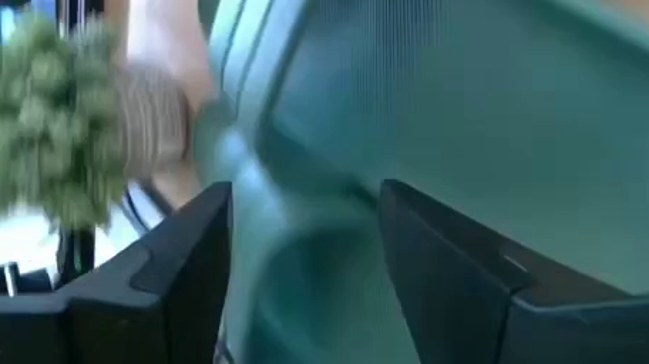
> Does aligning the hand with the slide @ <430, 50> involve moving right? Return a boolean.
true
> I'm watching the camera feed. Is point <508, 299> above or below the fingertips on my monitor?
below
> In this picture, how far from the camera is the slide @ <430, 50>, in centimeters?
15.5 cm
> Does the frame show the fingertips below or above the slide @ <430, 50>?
below
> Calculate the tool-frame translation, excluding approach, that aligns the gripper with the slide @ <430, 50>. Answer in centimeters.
4.4 cm to the right and 2.3 cm up
